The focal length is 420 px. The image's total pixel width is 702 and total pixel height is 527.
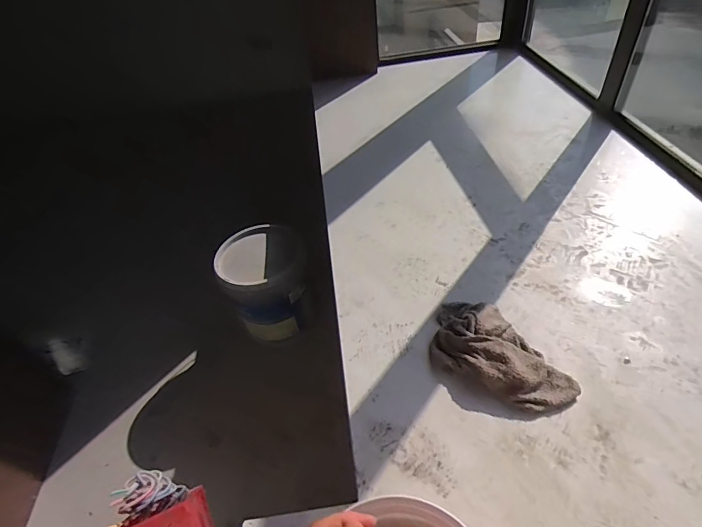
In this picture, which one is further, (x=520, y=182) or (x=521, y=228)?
(x=520, y=182)

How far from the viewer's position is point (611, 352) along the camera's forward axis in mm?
766

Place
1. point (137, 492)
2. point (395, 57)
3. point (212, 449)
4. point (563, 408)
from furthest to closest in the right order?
point (395, 57), point (212, 449), point (563, 408), point (137, 492)

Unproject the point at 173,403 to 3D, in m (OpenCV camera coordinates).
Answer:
(-0.613, 0.483, 1.437)

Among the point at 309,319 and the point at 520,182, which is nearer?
the point at 520,182

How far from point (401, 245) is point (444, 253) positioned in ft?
0.346

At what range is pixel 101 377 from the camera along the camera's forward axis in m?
1.492

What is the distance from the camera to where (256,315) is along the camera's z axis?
1.434m

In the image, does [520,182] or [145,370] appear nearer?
[520,182]

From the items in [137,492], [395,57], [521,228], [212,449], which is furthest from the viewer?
[395,57]

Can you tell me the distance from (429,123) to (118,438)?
4.856ft

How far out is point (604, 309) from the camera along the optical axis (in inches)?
32.86

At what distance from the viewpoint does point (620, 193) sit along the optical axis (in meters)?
1.094

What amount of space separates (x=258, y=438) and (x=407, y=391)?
85.3 cm

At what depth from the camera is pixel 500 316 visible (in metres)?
0.807

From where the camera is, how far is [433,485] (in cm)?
63.6

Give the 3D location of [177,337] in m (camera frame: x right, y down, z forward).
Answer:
(-0.664, 0.284, 1.598)

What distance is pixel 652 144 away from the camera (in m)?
1.220

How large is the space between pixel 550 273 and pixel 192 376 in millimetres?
1233

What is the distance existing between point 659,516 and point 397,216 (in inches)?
30.21

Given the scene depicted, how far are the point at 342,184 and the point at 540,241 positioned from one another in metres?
0.554

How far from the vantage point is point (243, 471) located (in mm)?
1362

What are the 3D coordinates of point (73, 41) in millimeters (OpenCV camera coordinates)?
(-231, -185, 346)
